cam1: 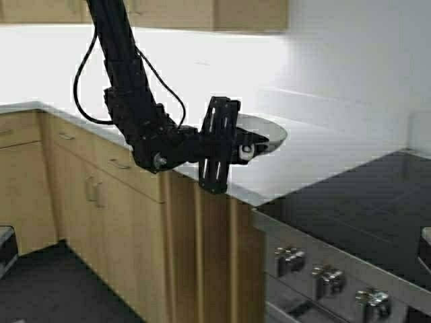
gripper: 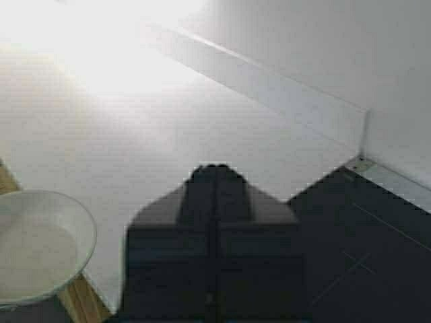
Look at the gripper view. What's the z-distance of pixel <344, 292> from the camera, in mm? 594 millimeters
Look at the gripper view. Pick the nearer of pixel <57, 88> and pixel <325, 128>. Pixel <325, 128>
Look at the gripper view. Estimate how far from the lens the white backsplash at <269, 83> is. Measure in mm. 979 millimeters
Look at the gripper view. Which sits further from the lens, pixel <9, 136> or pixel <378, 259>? Pixel <9, 136>
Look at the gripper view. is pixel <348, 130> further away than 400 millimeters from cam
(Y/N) Y
